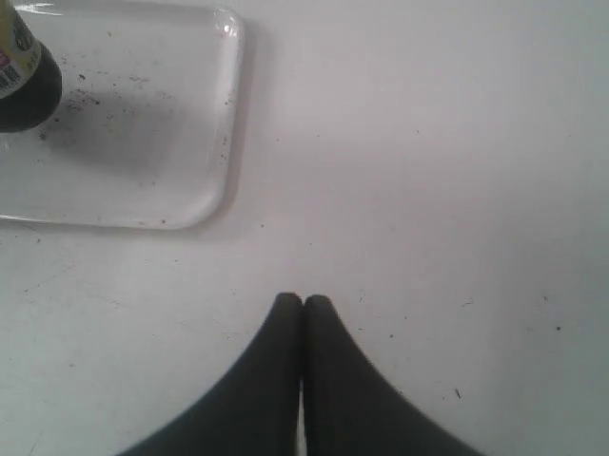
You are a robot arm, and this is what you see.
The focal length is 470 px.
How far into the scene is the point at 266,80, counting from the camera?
35.6 cm.
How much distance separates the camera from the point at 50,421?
25.7 cm.
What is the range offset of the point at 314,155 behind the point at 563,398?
5.8 cm.
